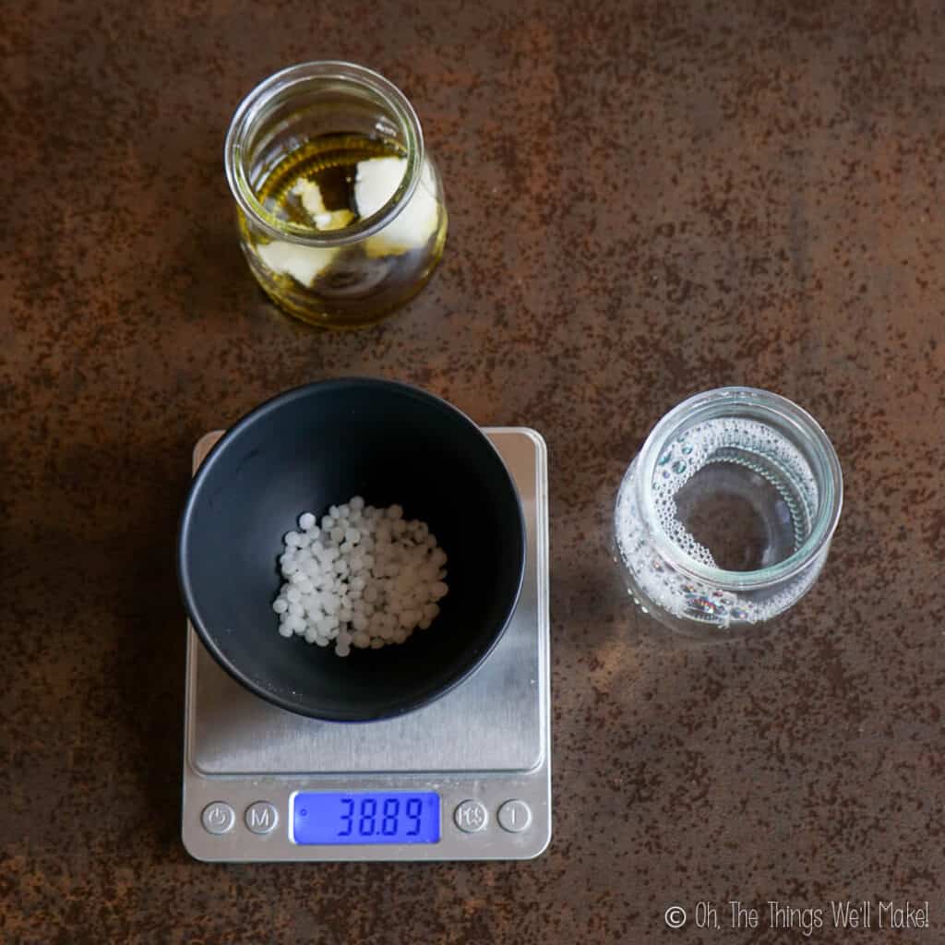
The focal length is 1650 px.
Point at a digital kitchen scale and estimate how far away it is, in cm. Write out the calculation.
Pixel: (386, 763)
Edge pixels: (189, 847), (548, 662)
Apparent span = √((548 - 189)² + (847 - 662)²) = 404 px
True span ≈ 11.5 cm
Distance from the camera = focal length · true span / apparent span = 1650 · 11.5 / 404 = 47.0 cm
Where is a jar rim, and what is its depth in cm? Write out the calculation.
Pixel: (799, 430)
Edge pixels: (662, 419), (824, 545)
Apparent span = √((824 - 662)² + (545 - 419)²) = 205 px
True span ≈ 5.7 cm
Distance from the camera = focal length · true span / apparent span = 1650 · 5.7 / 205 = 45.9 cm
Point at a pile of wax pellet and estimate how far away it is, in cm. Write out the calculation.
Pixel: (359, 579)
Edge pixels: (276, 597), (444, 561)
Apparent span = √((444 - 276)² + (597 - 561)²) = 172 px
True span ≈ 4.9 cm
Distance from the camera = focal length · true span / apparent span = 1650 · 4.9 / 172 = 47.0 cm
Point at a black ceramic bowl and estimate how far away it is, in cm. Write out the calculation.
Pixel: (319, 477)
Edge pixels: (189, 614), (507, 472)
Apparent span = √((507 - 189)² + (614 - 472)²) = 348 px
True span ≈ 9.5 cm
Distance from the camera = focal length · true span / apparent span = 1650 · 9.5 / 348 = 45.0 cm
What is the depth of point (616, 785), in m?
0.477
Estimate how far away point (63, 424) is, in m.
0.493
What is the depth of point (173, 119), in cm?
50.5
